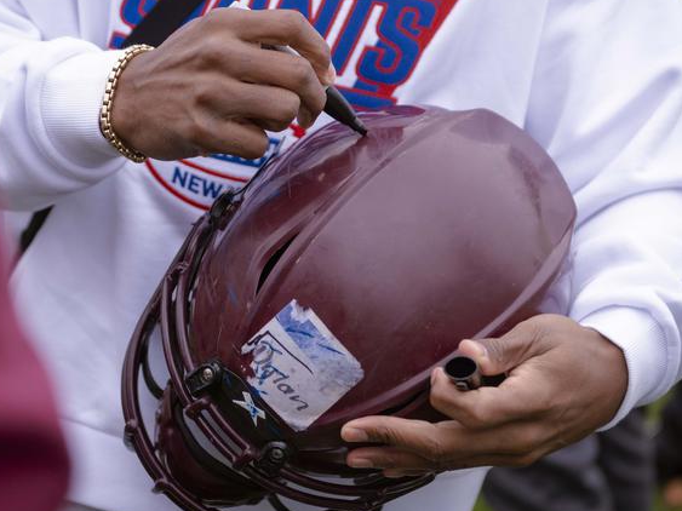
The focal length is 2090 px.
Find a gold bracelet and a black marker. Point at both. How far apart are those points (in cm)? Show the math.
Gold bracelet: at (108, 103), depth ≈ 117.2 cm
Black marker: at (331, 91), depth ≈ 117.5 cm
Offset in the image plane ≈ 12.5 cm
Depth offset = 117.5 − 117.2 = 0.3 cm
Straight-line distance = √(offset in the image plane² + depth offset²) = √(12.5² + 0.3²) = 12.5 cm
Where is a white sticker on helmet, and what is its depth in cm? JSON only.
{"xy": [301, 366], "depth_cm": 114.0}
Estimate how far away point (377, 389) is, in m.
1.14
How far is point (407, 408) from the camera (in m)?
1.14
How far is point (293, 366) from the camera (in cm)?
114.1
